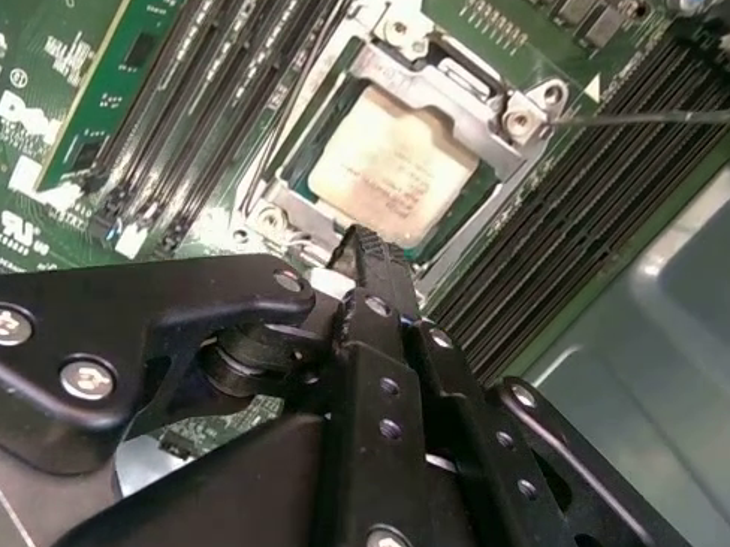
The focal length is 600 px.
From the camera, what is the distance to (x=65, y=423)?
6.1 cm

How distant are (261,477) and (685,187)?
18.9 cm

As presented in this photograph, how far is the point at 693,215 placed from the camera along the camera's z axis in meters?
0.208

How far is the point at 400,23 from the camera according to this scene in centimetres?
17.4

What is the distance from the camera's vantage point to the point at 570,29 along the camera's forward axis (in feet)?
0.600

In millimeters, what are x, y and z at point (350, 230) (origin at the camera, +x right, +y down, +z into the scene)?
(-4, -12, 166)

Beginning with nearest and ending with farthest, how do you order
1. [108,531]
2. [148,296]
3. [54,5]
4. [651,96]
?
[108,531]
[148,296]
[54,5]
[651,96]

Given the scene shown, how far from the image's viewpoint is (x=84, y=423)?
6.2 cm

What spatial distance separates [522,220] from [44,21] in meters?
0.161

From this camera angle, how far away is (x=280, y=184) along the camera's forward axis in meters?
0.191

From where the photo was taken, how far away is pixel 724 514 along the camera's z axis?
0.143 m

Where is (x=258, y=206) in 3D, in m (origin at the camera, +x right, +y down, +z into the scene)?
(-0.035, -0.022, 0.193)

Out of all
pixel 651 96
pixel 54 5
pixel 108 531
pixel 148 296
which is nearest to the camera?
pixel 108 531

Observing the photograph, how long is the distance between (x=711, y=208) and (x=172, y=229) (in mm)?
180

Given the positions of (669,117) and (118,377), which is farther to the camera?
(669,117)

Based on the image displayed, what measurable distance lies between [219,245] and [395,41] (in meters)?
0.087

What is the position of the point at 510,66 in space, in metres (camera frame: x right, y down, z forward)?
(0.044, -0.063, 0.186)

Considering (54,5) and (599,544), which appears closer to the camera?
(599,544)

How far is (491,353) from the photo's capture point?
226 millimetres

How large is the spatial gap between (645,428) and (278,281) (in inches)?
4.90

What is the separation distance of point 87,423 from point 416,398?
0.164ft

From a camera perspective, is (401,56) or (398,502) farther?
(401,56)

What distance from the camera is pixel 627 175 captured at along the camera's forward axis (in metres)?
0.201
